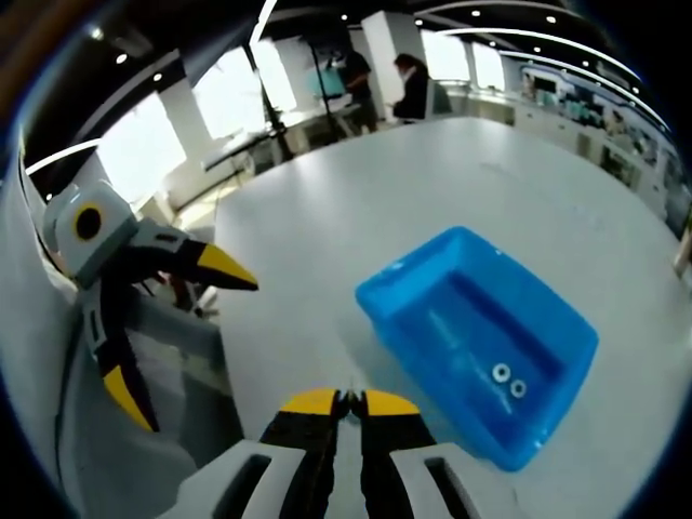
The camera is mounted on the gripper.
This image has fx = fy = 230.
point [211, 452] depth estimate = 14 centimetres.
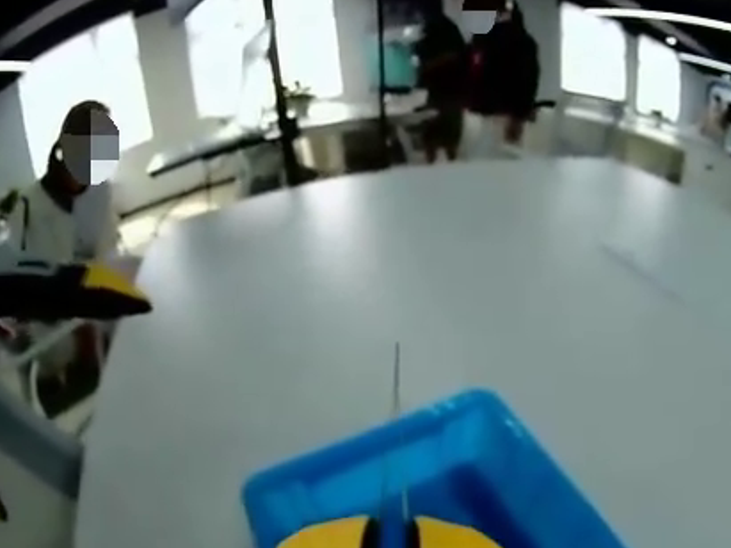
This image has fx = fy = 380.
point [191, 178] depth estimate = 384 centimetres.
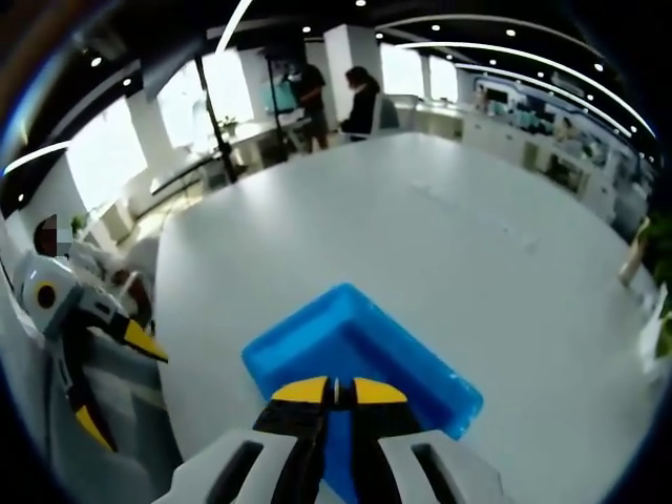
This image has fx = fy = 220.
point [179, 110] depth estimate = 226 centimetres.
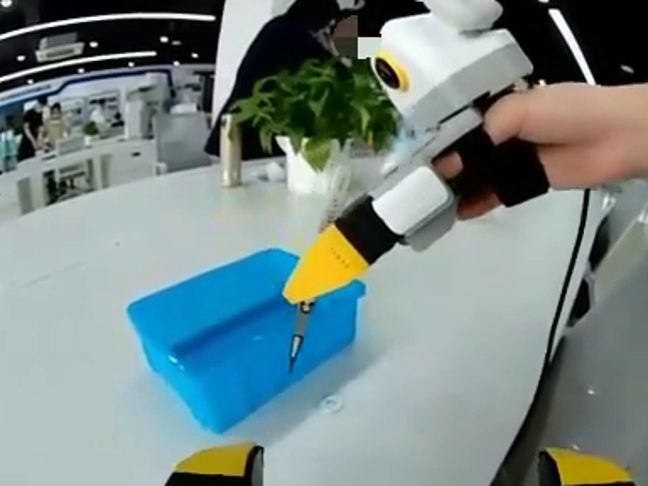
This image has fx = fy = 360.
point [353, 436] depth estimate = 21 centimetres.
